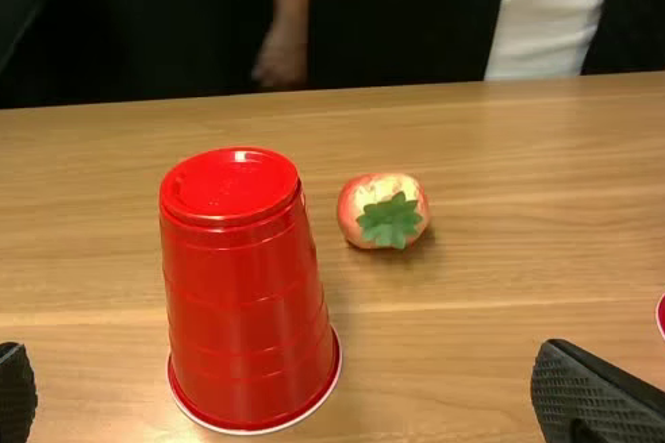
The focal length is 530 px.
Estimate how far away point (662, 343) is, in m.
0.276
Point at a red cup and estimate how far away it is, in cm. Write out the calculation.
Position in the image: (256, 357)
Endpoints: (242, 149), (257, 430)
Span in pixels = √((257 - 242)² + (430 - 149)²) = 281 px
Real span ≈ 13.4 cm
Distance from the camera = focal length × real span / span in pixels = 530 × 13.4 / 281 = 25.3 cm
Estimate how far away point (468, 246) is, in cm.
35.6
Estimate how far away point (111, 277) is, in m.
0.355
